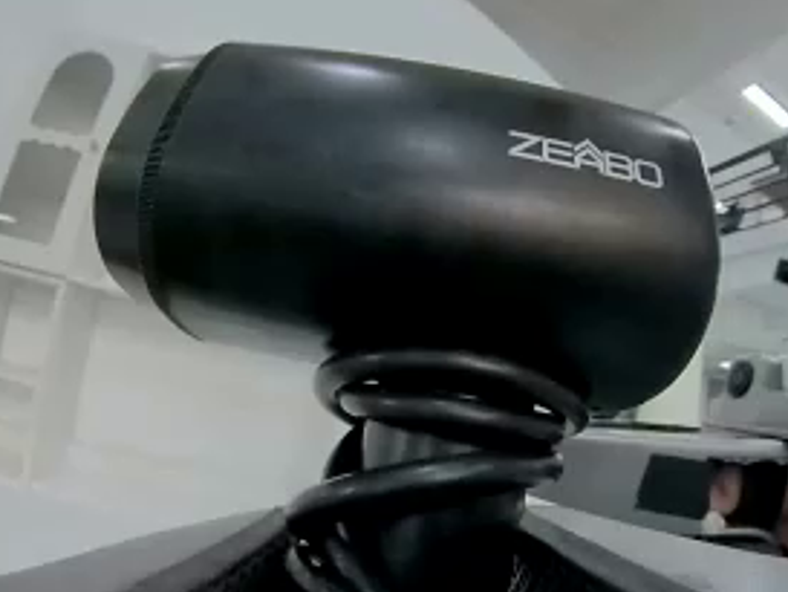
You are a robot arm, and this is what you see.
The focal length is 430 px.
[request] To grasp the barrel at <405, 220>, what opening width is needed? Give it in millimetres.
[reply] 65 millimetres
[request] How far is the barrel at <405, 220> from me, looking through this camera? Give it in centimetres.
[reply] 8.4 centimetres
